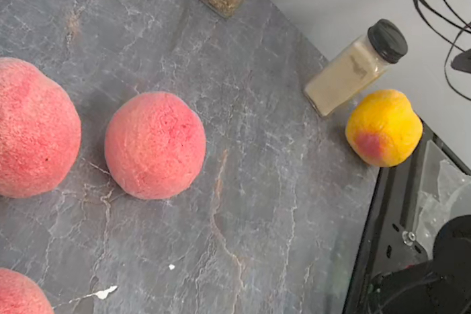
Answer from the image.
the pink round toy peach at pixel (155, 140) width (real) - 7.0cm
